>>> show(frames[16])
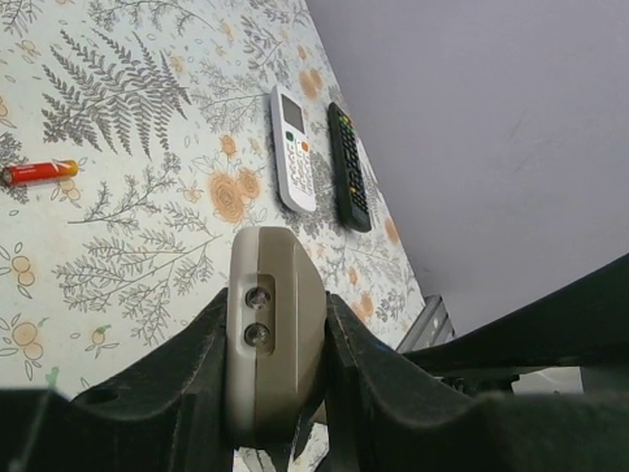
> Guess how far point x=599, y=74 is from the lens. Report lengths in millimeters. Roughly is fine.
664 mm
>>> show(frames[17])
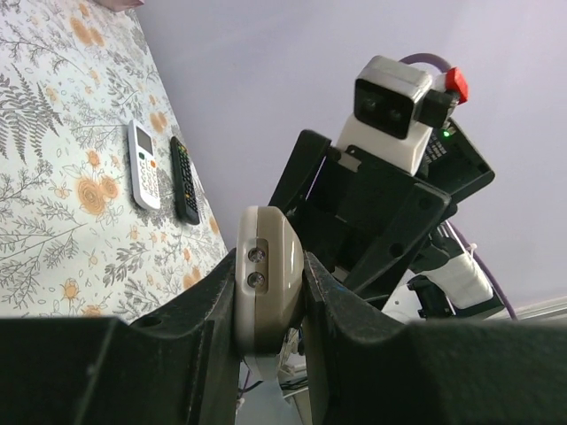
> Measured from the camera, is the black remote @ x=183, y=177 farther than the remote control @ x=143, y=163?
yes
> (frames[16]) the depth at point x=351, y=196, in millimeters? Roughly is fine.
601 mm
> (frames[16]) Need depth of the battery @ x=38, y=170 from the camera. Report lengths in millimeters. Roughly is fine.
271 mm
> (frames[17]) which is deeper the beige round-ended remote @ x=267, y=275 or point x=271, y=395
point x=271, y=395
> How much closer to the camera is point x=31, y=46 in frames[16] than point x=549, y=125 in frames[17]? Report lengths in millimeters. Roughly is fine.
403 mm
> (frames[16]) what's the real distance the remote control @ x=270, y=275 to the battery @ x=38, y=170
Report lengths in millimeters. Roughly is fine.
221 mm
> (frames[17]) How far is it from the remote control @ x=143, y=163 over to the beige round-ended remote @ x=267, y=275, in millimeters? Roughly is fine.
443 mm
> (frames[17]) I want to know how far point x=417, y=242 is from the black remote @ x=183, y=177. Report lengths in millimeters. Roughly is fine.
493 mm
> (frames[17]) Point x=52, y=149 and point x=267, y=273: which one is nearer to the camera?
point x=267, y=273
